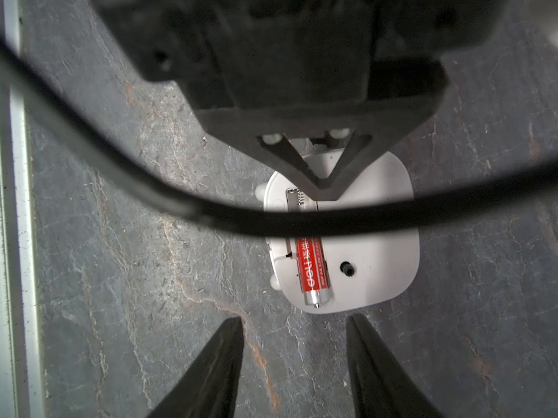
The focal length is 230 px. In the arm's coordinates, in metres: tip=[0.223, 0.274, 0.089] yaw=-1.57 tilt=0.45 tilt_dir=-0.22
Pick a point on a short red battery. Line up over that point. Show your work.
Short red battery: pixel (311, 267)
Where the gripper would land: (287, 289)
Error right in the image ≈ 0.013 m
Error up in the image ≈ 0.014 m
Image right, in the arm's axes = (cos(yaw), sin(yaw)) = (cos(-1.57), sin(-1.57)) = (0.001, -1.000)
Image up, in the arm's axes = (-sin(yaw), cos(yaw)) = (1.000, 0.001)
Move = error right × image right + error up × image up = 0.013 × (0.001, -1.000) + 0.014 × (1.000, 0.001) = (0.014, -0.013) m
New position = tip + move = (0.223, 0.274) + (0.014, -0.013) = (0.237, 0.261) m
Distance to move = √(0.014² + (-0.013)²) = 0.019 m
Lined up already (within 0.02 m)? 0.019 < 0.02, so yes
